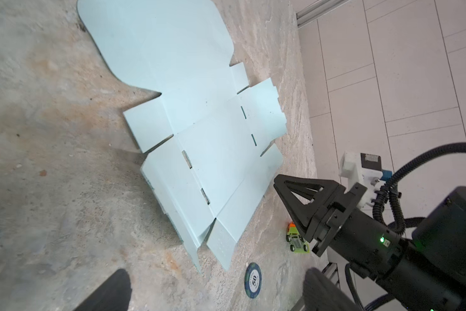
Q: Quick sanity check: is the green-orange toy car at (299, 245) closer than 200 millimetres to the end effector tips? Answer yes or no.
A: No
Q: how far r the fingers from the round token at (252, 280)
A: 224 millimetres
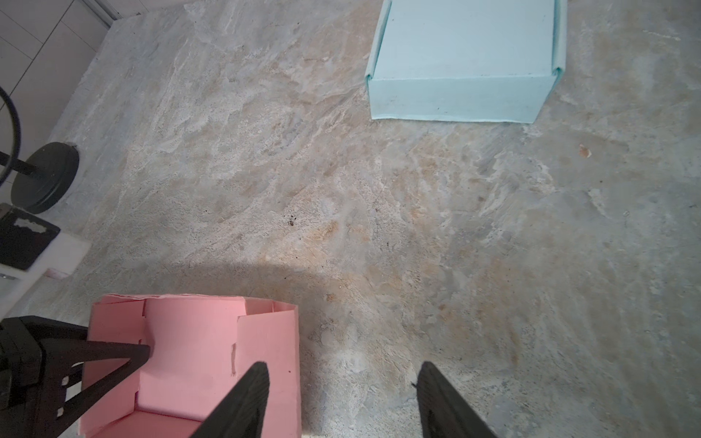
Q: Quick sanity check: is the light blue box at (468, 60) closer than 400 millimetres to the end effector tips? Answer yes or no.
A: Yes
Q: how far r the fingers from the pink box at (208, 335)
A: 180 millimetres
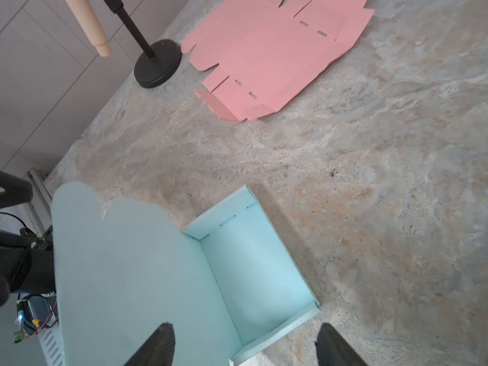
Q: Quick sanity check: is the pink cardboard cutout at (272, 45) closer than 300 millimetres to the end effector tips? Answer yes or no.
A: No
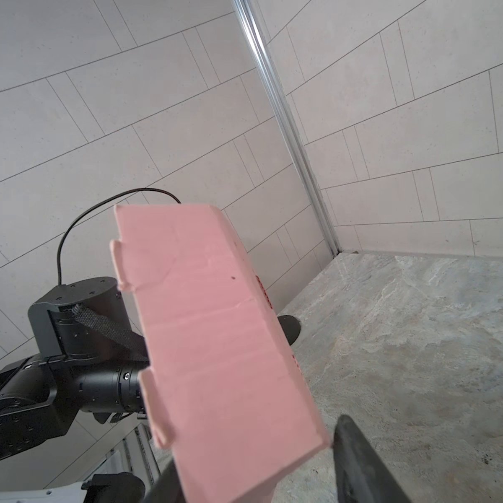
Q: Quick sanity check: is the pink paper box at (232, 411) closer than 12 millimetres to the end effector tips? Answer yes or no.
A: No
